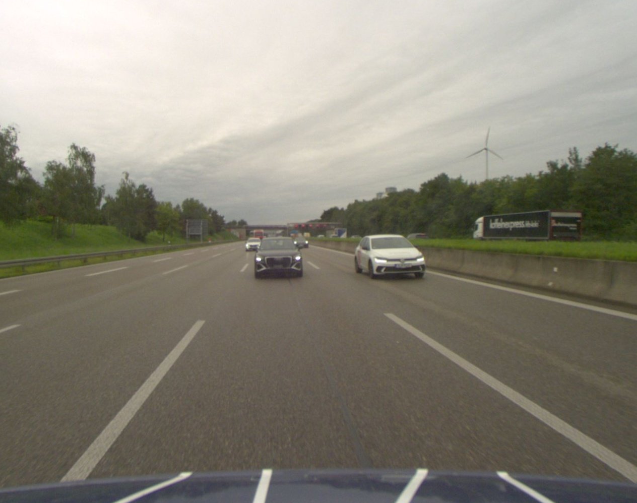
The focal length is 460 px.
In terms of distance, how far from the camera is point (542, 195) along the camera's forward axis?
7205cm

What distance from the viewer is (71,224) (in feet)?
176

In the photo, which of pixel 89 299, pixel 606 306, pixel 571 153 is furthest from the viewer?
pixel 571 153

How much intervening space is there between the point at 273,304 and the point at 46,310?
561 centimetres

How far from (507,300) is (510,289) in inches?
80.4

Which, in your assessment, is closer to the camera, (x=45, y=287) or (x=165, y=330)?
(x=165, y=330)

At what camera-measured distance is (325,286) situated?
1472 centimetres

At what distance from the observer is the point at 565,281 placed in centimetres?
1111

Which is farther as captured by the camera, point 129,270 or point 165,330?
point 129,270

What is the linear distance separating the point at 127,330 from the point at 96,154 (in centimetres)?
5929

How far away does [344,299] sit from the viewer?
11.7 metres

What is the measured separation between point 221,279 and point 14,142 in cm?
3453

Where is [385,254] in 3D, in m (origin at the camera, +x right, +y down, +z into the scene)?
(2.40, 0.12, 18.12)

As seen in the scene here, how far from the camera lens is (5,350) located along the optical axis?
22.3 ft

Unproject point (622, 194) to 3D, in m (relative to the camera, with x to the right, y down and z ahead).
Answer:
(33.54, -6.49, 55.90)

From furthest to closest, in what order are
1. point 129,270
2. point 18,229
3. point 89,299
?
point 18,229 > point 129,270 > point 89,299

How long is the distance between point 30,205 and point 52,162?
48.1 feet

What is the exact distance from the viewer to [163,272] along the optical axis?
2180 centimetres

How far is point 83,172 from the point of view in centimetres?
5691

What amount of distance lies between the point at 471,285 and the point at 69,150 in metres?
59.2

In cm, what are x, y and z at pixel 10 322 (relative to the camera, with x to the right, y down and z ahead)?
(-666, 152, 915)

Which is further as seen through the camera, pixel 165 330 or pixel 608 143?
pixel 608 143

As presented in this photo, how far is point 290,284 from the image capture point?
15357mm
